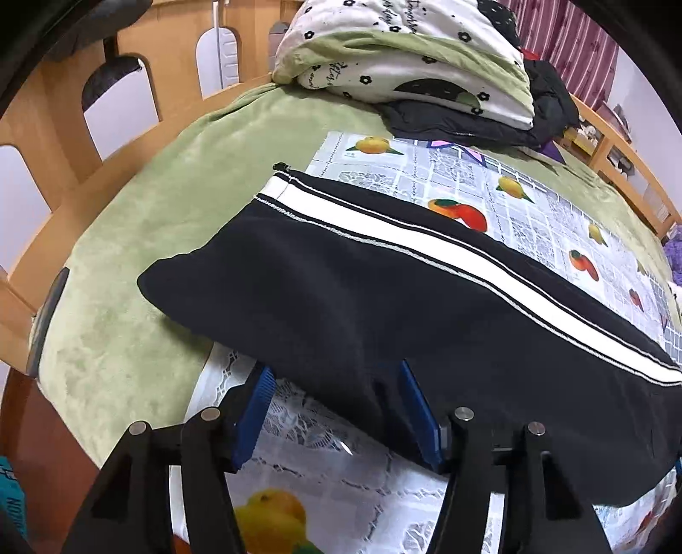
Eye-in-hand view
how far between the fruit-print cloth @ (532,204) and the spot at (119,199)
About 25.1in
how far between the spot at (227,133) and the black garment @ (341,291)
About 15.3in
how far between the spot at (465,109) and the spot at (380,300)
About 19.3in
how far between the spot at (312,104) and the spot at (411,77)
About 8.7in
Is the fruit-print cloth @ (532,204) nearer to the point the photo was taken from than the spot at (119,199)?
No
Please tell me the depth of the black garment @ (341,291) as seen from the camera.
About 7.2in
